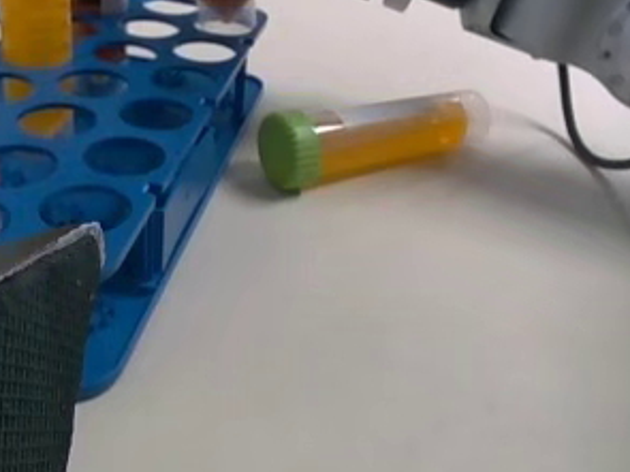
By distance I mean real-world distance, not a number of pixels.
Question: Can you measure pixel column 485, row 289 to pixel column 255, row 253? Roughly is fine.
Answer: Pixel column 485, row 289 and pixel column 255, row 253 are 0.09 m apart.

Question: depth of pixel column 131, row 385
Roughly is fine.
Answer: In camera coordinates, pixel column 131, row 385 has a depth of 0.26 m.

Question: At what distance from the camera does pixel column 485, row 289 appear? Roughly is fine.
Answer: The camera is separated from pixel column 485, row 289 by 0.32 m.

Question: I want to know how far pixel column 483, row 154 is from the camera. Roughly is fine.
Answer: The distance from the camera to pixel column 483, row 154 comes out to 0.42 m.

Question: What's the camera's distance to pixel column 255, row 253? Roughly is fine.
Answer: The depth of pixel column 255, row 253 is 0.32 m.

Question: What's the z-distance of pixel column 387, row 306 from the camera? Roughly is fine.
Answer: The range from the camera to pixel column 387, row 306 is 0.31 m.

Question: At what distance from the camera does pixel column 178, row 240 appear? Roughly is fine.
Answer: The distance from the camera to pixel column 178, row 240 is 0.31 m.

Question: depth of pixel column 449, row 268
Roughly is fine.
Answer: Looking through the camera, pixel column 449, row 268 is about 0.33 m away.

